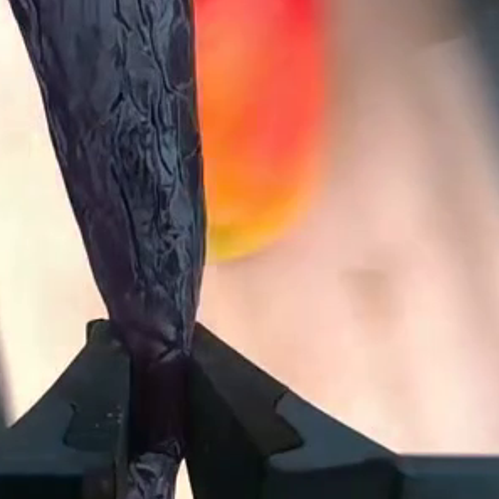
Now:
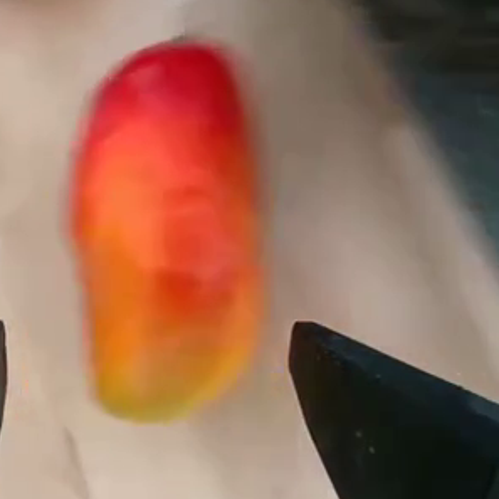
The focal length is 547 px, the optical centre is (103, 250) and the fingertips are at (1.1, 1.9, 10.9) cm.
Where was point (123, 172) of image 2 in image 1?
[223, 29]
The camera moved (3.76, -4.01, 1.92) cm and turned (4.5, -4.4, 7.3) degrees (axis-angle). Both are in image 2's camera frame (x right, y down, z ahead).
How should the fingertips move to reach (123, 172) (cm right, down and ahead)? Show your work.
In image 1: (223, 29)
Lens distortion: small
Corrected for the turn = (223, 29) rotated by (-4.5, 4.4, -7.3) degrees = (237, 58)
Parallax in x = 237 - 123 = 114 px
Pixels from centre = 237 - 103 = 134 px
Depth = (focal length * move right - pixels from centre * move ahead) / parallax = (547 * 3.76 - 134 * 1.92) / 114 = (2056.72 - 257.28) / 114 = 1799.44 / 114 = 15.8 cm
Right of the camera = (x - centre x) * depth / focal length = (123 - 103) * 15.8 / 547 = 0.6 cm
Down from the camera = (y - centre y) * depth / focal length = (172 - 250) * 15.8 / 547 = -2.3 cm
Offset = (right, down, depth) - fingertips = (0.6, -2.3, 15.8) - (1.1, 1.9, 10.9) = (-0.5, -4.2, 4.9) cm
Would the fingertips close on that exact spot? no
